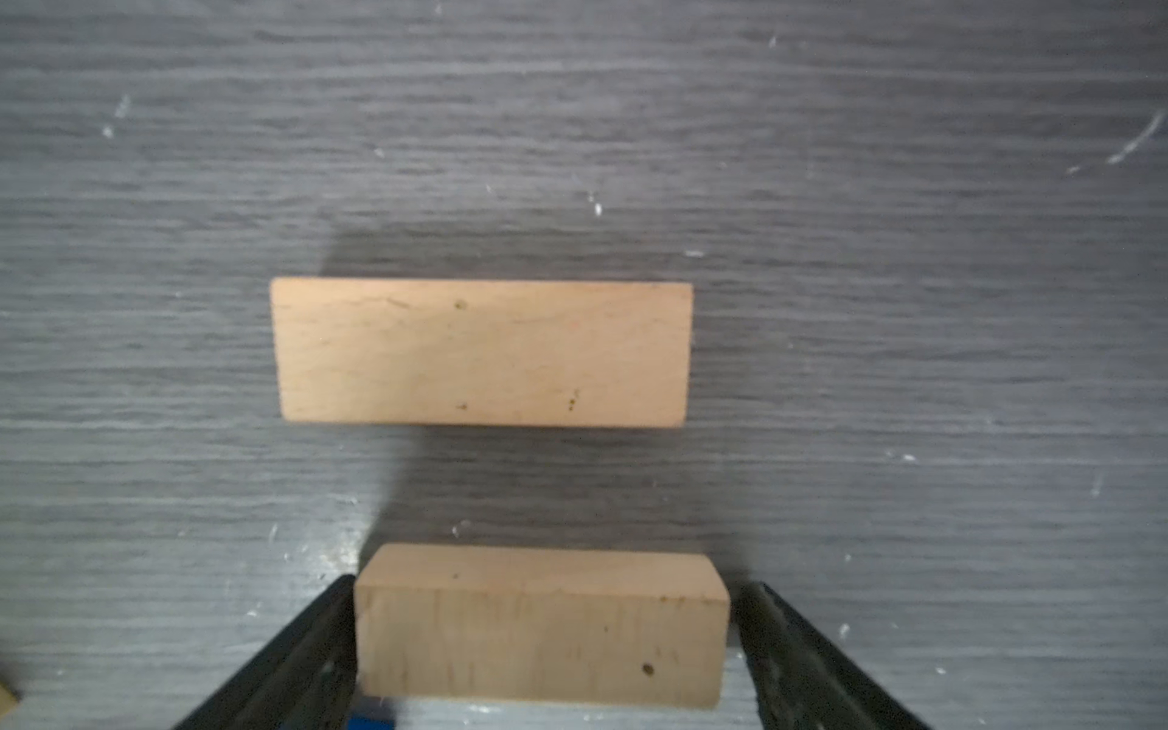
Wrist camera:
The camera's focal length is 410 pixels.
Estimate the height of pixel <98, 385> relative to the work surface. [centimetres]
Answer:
0.0cm.
